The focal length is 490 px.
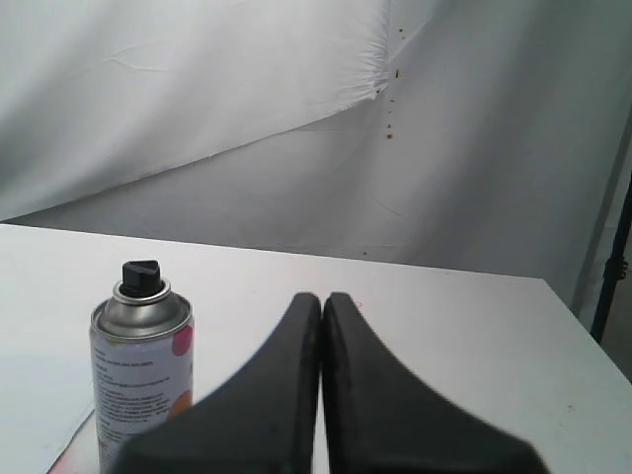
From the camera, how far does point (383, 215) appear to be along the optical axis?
39.58 inches

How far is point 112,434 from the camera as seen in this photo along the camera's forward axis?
11.35 inches

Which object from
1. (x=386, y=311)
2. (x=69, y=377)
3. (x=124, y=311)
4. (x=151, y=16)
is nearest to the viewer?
(x=124, y=311)

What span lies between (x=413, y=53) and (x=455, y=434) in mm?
901

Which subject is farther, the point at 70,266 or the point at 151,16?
the point at 151,16

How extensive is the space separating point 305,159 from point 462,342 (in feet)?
1.720

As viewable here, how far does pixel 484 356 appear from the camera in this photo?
509 mm

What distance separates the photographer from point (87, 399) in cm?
40.3

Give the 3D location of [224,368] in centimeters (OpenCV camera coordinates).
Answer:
(-8.3, 14.0, 44.9)

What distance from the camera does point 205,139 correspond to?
92.9 cm

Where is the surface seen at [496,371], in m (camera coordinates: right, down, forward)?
(0.180, 0.154, 0.487)

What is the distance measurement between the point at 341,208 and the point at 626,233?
561 millimetres

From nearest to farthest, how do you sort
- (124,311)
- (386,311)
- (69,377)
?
(124,311), (69,377), (386,311)

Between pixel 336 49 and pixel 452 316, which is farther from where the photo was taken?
pixel 336 49

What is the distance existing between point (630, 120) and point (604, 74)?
0.109m

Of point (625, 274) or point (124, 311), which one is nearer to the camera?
point (124, 311)

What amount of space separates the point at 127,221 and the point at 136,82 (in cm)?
28.5

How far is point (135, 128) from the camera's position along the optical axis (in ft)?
2.997

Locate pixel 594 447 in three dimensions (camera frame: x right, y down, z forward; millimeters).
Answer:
(231, 191, 404)

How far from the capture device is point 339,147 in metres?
0.949

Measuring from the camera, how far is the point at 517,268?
1.046m

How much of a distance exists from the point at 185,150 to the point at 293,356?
895 millimetres

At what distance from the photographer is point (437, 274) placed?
690 mm
